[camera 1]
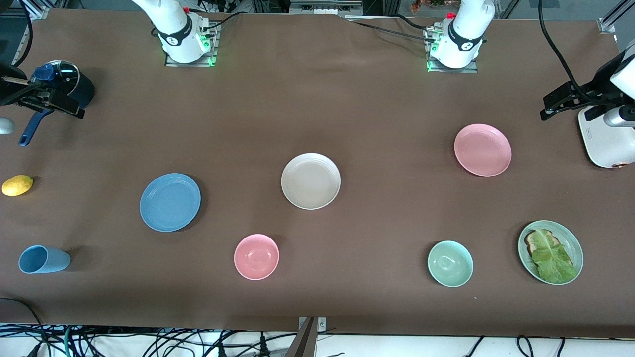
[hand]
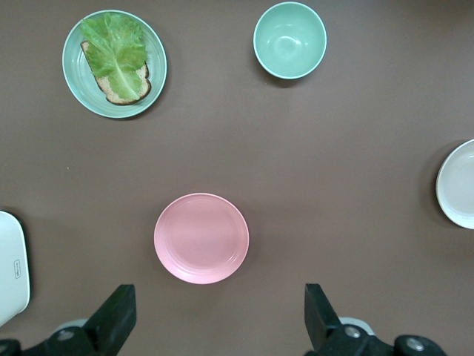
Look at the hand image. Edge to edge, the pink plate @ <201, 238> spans 0.20m.
